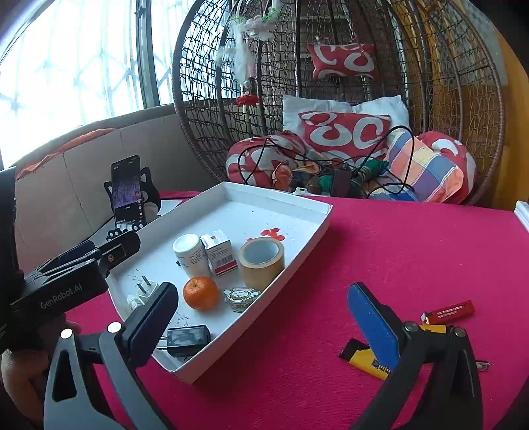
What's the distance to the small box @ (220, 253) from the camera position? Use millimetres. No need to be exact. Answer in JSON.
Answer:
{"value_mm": 244}
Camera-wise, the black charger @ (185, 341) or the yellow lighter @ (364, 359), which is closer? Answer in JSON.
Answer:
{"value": "yellow lighter"}
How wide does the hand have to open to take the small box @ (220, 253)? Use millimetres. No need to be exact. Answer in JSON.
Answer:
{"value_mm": 33}
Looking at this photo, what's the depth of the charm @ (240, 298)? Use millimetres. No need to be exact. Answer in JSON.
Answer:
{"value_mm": 210}
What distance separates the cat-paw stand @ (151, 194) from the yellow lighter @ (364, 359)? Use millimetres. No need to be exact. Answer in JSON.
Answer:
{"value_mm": 449}
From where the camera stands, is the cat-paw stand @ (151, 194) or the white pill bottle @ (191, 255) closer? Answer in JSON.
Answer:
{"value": "white pill bottle"}
